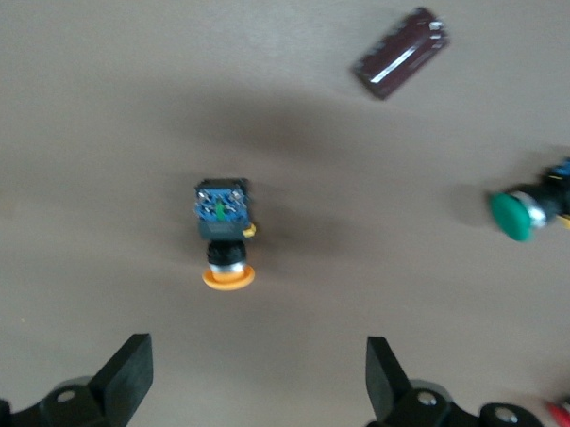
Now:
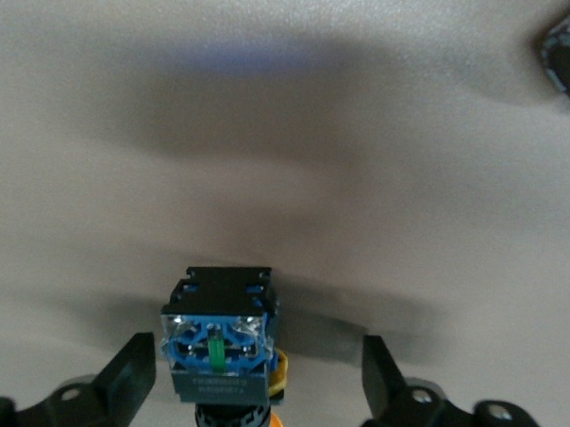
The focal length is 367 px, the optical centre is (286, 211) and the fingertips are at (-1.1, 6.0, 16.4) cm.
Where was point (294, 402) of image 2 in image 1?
[261, 260]
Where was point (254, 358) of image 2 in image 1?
[237, 214]
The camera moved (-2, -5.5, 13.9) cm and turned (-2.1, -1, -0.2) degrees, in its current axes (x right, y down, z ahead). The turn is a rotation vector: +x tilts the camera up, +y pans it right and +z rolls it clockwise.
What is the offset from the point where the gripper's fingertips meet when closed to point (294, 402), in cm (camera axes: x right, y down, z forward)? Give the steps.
Same point in image 1: (261, 260)
Lens distortion: small
Corrected for the turn = (261, 260) rotated by (2.1, 1, 0.2) degrees = (267, 246)
Disparity in y = 246 − 402 = -156 px
Pixels from centre = 246 − 211 = 35 px
Depth = (focal length × move down − pixels from centre × move ahead) / disparity = (367 × (-5.5) − 35 × 13.9) / (-156) = (-2018.5 − 486.5) / (-156) = -2505 / (-156) = 16.1 cm
Right of the camera = (x − centre x) × depth / focal length = (294 − 286) × 16.1 / 367 = 0.4 cm
Down from the camera = (y − centre y) × depth / focal length = (402 − 211) × 16.1 / 367 = 8.4 cm
Offset = (right, down, depth) − fingertips = (0.4, 8.4, 16.1) − (-1.1, 6.0, 16.4) = (1.5, 2.4, -0.3) cm
Between the fingers? no
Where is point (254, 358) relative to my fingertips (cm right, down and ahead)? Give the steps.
Same point in image 1: (237, 214)
Lens distortion: small
Corrected for the turn = (237, 214) rotated by (2.1, 1, 0.2) degrees = (244, 200)
Disparity in y = 200 − 358 = -158 px
Pixels from centre = 200 − 211 = -11 px
Depth = (focal length × move down − pixels from centre × move ahead) / disparity = (367 × (-5.5) − (-11) × 13.9) / (-158) = (-2018.5 − (-152.9)) / (-158) = -1865.6 / (-158) = 11.8 cm
Right of the camera = (x − centre x) × depth / focal length = (254 − 286) × 11.8 / 367 = -1.0 cm
Down from the camera = (y − centre y) × depth / focal length = (358 − 211) × 11.8 / 367 = 4.7 cm
Offset = (right, down, depth) − fingertips = (-1.0, 4.7, 11.8) − (-1.1, 6.0, 16.4) = (0.1, -1.3, -4.6) cm
Between the fingers? maybe
